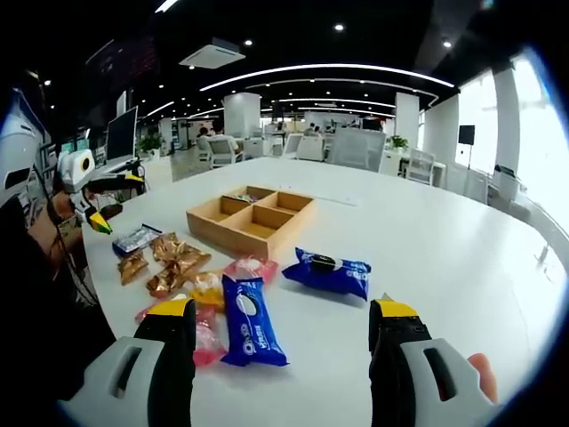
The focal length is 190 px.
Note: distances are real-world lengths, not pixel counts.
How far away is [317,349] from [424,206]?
0.615 meters

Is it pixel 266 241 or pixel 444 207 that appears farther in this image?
pixel 444 207

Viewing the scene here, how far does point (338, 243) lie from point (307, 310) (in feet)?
0.534

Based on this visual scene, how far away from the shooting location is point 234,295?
18.0cm

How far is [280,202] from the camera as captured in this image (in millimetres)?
457

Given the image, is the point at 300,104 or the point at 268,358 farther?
the point at 300,104

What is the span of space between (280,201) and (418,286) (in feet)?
1.155

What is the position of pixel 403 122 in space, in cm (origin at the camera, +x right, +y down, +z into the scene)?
(337.5, -264.6, 397.5)

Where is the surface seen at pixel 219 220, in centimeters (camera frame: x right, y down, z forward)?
(-14.3, 0.8, 40.2)

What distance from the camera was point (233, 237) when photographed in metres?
0.293

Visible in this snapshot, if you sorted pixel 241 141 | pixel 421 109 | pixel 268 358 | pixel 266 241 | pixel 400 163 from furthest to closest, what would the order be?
1. pixel 421 109
2. pixel 241 141
3. pixel 400 163
4. pixel 266 241
5. pixel 268 358

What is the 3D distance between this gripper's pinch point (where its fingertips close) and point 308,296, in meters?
0.112

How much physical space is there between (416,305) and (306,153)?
550.8 centimetres

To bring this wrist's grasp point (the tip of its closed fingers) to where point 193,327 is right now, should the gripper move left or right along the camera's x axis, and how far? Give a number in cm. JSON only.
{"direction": "left", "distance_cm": 6.0}

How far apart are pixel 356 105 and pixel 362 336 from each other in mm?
6218

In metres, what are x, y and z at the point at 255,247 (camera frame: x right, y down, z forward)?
(-0.041, 0.047, 0.275)

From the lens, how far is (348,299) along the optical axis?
0.218 meters

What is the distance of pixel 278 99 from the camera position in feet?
16.797

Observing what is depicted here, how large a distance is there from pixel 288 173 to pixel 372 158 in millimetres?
699

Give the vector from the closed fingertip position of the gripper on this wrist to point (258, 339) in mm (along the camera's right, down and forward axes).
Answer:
(-33, 52, 9)

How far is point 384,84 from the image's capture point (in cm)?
335.8

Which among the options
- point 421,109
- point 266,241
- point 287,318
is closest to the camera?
point 287,318

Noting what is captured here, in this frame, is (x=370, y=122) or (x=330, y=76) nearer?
(x=330, y=76)

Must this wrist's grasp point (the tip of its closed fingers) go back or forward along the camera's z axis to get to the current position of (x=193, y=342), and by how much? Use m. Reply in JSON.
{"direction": "back", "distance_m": 0.056}

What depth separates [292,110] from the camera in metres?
5.082

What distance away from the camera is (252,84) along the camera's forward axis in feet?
15.023

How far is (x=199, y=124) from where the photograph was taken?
475.4cm
